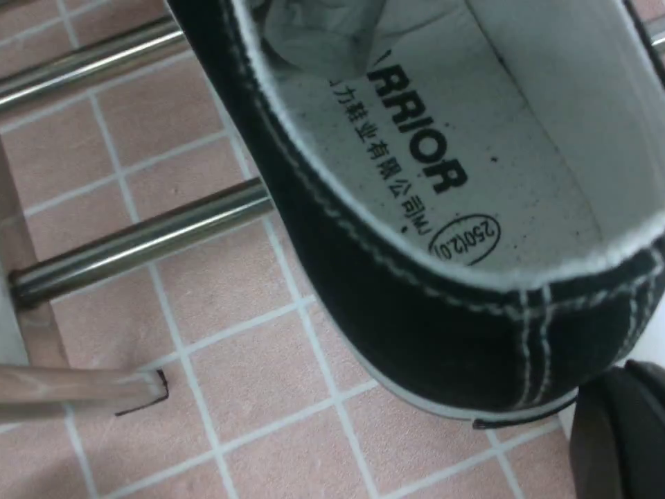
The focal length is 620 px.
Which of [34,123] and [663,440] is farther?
[34,123]

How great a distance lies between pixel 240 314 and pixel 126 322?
0.150ft

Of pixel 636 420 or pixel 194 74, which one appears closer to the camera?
pixel 636 420

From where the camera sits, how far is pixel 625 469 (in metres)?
0.083

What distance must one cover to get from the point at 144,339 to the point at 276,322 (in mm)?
52

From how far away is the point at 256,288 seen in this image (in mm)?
251

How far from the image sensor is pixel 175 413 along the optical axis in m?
0.243

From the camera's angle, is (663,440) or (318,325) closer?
(663,440)

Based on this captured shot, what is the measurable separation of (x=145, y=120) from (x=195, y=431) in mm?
133

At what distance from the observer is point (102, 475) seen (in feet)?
0.790

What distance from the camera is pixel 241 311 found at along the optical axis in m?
0.250

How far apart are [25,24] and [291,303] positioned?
0.179 meters

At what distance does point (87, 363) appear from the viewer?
252mm

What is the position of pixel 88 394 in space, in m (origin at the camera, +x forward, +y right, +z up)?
(0.188, -0.071, -0.042)

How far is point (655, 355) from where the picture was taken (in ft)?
0.736

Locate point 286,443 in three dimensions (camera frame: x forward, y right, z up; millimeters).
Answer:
(235, -17, -72)

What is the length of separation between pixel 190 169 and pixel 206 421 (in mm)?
103

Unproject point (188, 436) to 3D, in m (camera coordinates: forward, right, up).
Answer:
(0.240, -0.054, -0.070)

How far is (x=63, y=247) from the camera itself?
0.265 metres

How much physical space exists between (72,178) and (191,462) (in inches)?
5.04

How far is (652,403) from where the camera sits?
9.5cm
